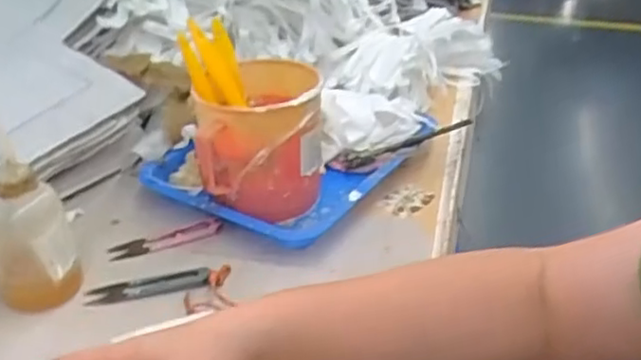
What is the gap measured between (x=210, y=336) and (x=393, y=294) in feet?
0.356

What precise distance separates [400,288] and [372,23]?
54.2 cm

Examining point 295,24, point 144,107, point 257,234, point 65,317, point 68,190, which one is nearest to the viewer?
point 65,317

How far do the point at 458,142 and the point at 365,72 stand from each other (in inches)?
5.88

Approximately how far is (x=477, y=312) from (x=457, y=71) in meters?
0.595

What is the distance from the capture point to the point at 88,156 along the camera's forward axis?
26.30 inches

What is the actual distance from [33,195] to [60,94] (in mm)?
240

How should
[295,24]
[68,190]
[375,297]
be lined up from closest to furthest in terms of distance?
[375,297] < [68,190] < [295,24]

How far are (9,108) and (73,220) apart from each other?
16.8 cm

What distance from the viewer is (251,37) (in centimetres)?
82.8

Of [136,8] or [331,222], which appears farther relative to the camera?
[136,8]

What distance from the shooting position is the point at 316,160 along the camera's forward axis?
637 millimetres

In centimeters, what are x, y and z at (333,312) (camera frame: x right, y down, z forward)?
(0.8, 7.8, 39.4)

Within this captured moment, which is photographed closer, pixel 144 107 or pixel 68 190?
pixel 68 190

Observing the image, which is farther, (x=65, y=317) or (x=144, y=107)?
(x=144, y=107)

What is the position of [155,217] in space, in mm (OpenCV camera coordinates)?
(-158, 36, 643)

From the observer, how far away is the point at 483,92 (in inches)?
36.01

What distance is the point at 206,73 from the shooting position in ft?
2.008

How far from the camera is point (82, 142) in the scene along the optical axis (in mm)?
658

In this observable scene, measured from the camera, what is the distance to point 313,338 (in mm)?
393

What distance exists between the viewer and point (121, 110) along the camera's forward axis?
0.698 m

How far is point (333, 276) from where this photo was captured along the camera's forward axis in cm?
56.7

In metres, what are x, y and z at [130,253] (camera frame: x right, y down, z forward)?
(-0.172, 0.066, 0.606)
